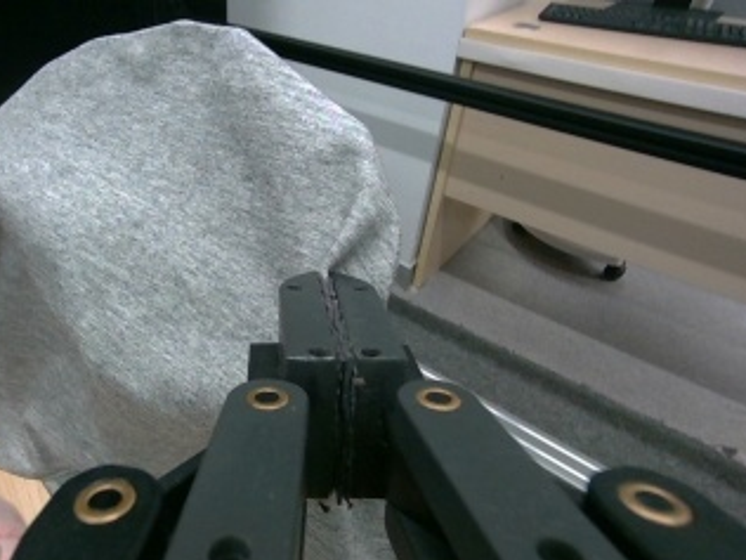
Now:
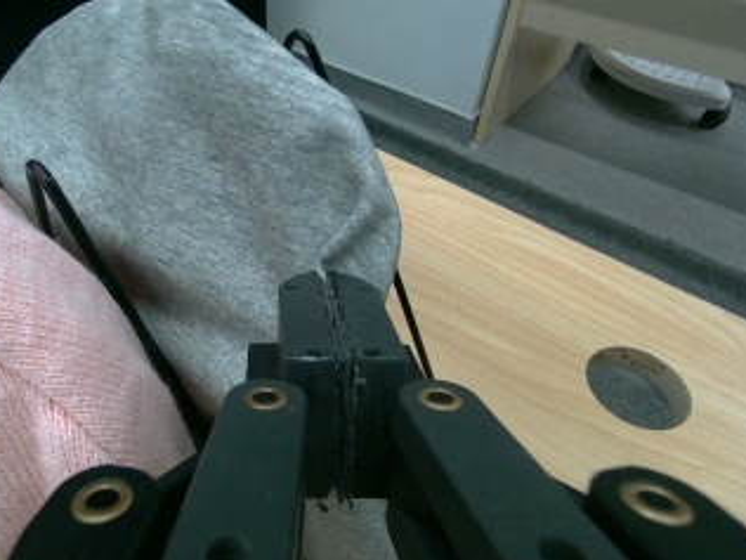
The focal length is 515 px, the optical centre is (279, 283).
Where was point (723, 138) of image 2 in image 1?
[623, 289]
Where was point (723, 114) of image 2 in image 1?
[620, 269]
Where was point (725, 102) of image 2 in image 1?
[621, 260]
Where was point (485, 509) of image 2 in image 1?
on the gripper
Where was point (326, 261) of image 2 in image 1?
moved
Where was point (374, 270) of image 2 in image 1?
moved
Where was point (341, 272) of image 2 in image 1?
moved
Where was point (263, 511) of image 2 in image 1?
on the gripper
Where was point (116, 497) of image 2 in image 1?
on the gripper
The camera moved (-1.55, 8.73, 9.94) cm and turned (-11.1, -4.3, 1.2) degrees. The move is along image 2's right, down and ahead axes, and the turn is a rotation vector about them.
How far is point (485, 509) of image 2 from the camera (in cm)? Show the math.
In image 1: it moves with the camera, so can't triangulate
Depth by eye ≈ 5.0 cm
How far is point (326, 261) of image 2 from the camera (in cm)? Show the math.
In image 1: it moved, so can't triangulate
Depth by eye ≈ 13.7 cm
